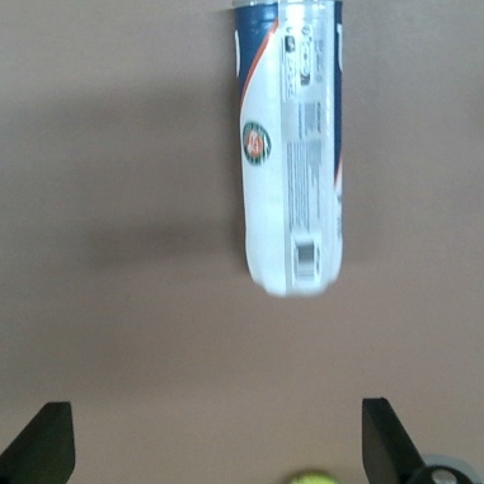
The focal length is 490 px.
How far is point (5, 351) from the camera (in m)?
0.461
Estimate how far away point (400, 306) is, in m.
0.448
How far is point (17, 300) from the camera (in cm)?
44.3
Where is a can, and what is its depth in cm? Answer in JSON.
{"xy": [289, 36], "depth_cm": 30.0}
